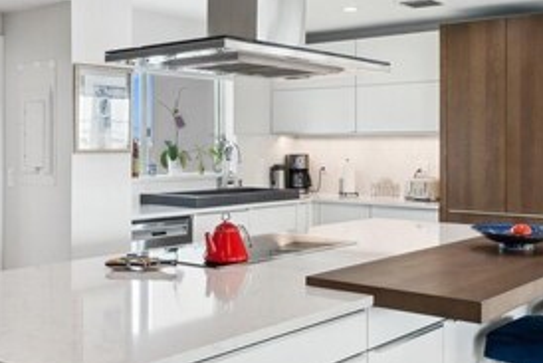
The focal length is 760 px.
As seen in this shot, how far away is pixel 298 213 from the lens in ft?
21.1

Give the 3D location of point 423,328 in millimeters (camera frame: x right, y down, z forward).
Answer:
(528, 508, 2649)

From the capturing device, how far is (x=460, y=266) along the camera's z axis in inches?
110

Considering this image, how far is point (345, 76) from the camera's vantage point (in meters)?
6.56

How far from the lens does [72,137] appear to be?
178 inches

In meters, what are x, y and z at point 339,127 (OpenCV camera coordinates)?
(0.60, -0.48, 6.65)

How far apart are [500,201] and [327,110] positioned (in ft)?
5.93

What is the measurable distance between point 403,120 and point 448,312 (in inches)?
168

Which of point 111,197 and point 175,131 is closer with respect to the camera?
point 111,197

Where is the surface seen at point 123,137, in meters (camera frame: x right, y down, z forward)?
(-0.93, -0.28, 4.79)

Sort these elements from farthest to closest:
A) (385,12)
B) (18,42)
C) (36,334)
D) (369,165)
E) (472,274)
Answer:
(369,165), (385,12), (18,42), (472,274), (36,334)

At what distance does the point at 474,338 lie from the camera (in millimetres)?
2997

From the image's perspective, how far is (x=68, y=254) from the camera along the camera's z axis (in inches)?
181

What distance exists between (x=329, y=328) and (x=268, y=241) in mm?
1439

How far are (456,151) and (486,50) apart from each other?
2.60 ft

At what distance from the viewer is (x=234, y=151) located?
21.7 feet

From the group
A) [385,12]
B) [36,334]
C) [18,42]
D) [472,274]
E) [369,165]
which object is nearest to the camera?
[36,334]

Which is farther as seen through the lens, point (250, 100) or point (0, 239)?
point (250, 100)

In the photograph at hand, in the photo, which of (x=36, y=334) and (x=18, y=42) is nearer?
(x=36, y=334)

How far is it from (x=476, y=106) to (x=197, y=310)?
4.05 metres

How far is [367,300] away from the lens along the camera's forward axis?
2.33 metres

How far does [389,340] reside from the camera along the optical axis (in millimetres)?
2484

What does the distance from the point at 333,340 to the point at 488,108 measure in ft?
12.6
